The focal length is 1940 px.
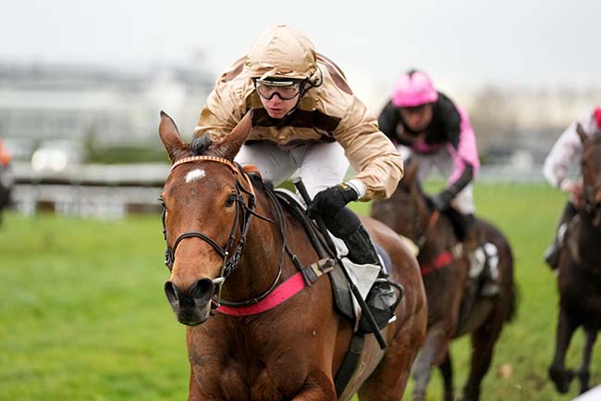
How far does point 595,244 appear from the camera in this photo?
48.4 feet

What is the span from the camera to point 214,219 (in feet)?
22.2

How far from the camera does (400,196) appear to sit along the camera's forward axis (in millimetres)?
14375

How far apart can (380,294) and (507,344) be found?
10.7 meters

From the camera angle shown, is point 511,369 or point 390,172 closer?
point 390,172

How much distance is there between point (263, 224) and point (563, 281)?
7.55 meters

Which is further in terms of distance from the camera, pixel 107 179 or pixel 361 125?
pixel 107 179

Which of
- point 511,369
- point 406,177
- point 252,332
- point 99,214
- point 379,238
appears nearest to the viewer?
point 252,332

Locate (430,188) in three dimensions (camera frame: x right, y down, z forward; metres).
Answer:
(3.99, -0.37, 59.56)

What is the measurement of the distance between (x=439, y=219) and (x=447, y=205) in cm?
13

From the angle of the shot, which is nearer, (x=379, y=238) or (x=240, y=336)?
(x=240, y=336)

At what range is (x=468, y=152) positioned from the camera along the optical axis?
49.5 feet

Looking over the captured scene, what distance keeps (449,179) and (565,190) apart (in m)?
1.09

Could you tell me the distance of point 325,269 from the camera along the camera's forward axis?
8461 mm

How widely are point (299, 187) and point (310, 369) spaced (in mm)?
1212

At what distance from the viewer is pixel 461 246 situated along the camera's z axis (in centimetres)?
1542

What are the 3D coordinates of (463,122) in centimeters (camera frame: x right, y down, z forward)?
(128, -61, 1523)

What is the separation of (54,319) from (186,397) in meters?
6.63

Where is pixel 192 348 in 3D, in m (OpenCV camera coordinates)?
(-0.44, 0.61, 7.93)

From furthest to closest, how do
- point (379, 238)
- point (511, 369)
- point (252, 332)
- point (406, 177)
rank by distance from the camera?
1. point (511, 369)
2. point (406, 177)
3. point (379, 238)
4. point (252, 332)

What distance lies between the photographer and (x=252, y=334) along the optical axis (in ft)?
25.4

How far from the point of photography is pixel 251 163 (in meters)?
9.46

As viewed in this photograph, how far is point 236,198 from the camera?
7.07 meters
